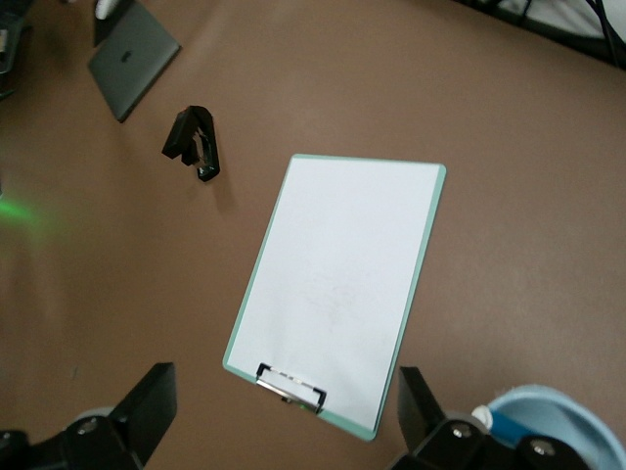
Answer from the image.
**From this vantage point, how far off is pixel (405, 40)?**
Around 513 mm

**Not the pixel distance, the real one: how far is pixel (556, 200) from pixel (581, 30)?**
Around 200 mm

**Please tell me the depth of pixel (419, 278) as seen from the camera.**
Around 407 mm

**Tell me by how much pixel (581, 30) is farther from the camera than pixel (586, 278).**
Around 73 mm

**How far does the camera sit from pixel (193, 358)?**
Around 527 mm

